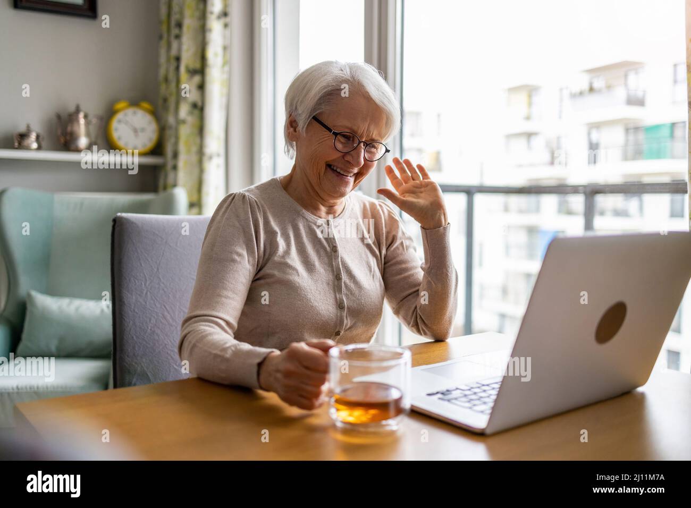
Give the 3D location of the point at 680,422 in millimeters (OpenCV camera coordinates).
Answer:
(452, 228, 818)

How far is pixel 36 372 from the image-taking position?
6.50 feet

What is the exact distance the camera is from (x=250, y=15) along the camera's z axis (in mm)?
2984

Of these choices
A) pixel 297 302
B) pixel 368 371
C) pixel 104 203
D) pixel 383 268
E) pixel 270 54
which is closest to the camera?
pixel 368 371

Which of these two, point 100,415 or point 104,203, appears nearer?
point 100,415

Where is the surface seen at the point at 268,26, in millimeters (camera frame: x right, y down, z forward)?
(-372, -1103, 2930)

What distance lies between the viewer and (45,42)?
302 centimetres

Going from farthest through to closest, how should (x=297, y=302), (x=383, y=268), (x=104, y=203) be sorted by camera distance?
1. (x=104, y=203)
2. (x=383, y=268)
3. (x=297, y=302)

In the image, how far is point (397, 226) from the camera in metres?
1.52

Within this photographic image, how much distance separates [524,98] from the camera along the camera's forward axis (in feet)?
6.68

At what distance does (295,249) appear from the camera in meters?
1.29

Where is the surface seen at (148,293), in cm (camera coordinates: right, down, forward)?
(-46, 9, 141)

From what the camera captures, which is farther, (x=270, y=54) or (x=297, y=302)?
(x=270, y=54)

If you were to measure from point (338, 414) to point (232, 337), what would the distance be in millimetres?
330

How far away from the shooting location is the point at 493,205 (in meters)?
2.40

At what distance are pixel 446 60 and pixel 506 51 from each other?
282 millimetres

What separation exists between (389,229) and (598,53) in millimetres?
825

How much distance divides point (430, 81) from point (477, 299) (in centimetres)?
93

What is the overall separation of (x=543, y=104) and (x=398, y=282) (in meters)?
0.91

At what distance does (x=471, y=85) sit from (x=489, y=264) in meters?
0.76

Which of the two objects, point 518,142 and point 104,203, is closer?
point 518,142

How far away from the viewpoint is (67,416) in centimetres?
80

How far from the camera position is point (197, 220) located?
1584mm
